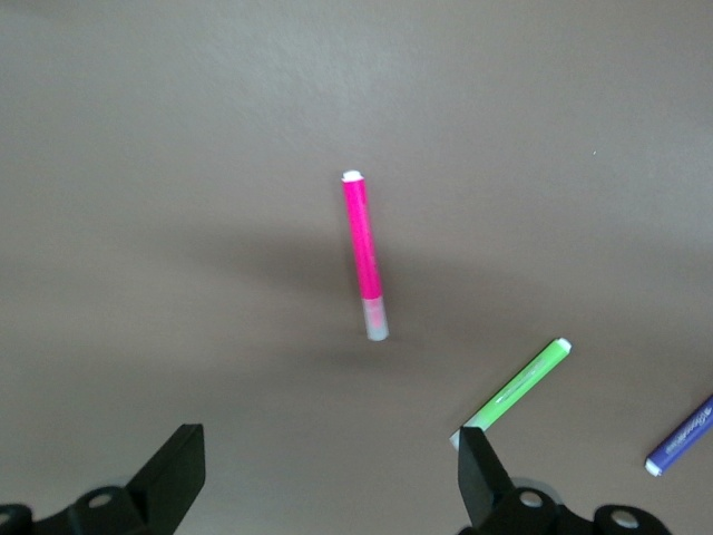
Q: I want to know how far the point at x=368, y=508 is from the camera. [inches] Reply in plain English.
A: In this image, the depth of the point at x=368, y=508 is roughly 15.7 in.
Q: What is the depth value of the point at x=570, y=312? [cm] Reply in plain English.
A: The distance from the camera to the point at x=570, y=312 is 36.2 cm.
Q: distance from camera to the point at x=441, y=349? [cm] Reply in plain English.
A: Looking through the camera, the point at x=441, y=349 is about 36.2 cm away.
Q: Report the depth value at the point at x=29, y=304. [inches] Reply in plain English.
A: Relative to the camera, the point at x=29, y=304 sits at a depth of 12.8 in.
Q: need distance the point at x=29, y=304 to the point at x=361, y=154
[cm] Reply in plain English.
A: The distance from the point at x=29, y=304 to the point at x=361, y=154 is 27.6 cm.
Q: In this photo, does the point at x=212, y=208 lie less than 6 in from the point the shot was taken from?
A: No
